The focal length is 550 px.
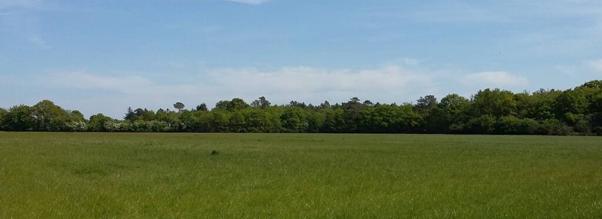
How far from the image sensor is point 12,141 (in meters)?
51.2

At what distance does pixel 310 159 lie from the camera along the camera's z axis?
30953 millimetres

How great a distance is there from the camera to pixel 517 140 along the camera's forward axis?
216ft

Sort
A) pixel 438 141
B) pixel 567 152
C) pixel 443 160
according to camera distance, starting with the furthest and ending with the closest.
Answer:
pixel 438 141, pixel 567 152, pixel 443 160

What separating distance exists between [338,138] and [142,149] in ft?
129

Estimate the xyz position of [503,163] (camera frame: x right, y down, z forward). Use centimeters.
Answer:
(1056, 281, 2881)

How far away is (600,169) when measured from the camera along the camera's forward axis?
2438 centimetres

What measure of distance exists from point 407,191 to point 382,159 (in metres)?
14.1

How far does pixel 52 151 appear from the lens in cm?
3378

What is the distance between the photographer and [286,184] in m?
18.6

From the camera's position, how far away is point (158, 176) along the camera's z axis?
68.1ft

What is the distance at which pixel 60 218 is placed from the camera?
11.9 meters

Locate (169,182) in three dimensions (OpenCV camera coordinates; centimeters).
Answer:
(-448, 251, 1884)

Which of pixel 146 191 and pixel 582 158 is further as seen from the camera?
pixel 582 158

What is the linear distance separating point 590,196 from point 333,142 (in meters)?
41.8

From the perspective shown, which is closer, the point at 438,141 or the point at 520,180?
the point at 520,180

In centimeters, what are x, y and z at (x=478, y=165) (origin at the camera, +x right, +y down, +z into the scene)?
(873, 277, 2711)

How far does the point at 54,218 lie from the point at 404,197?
9.18 meters

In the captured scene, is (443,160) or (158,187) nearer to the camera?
(158,187)

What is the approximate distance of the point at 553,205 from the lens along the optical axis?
1435 cm

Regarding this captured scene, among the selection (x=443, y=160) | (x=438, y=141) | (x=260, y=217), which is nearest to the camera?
(x=260, y=217)

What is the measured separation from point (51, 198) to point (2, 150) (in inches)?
907

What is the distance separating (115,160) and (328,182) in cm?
1298
